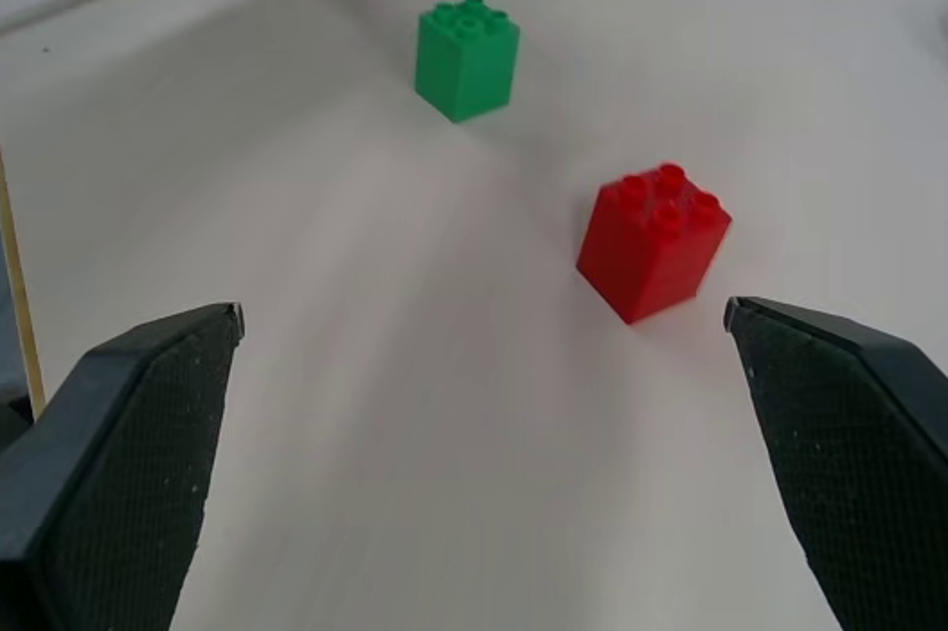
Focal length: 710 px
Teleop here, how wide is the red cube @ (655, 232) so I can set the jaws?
approximately 4.1 cm
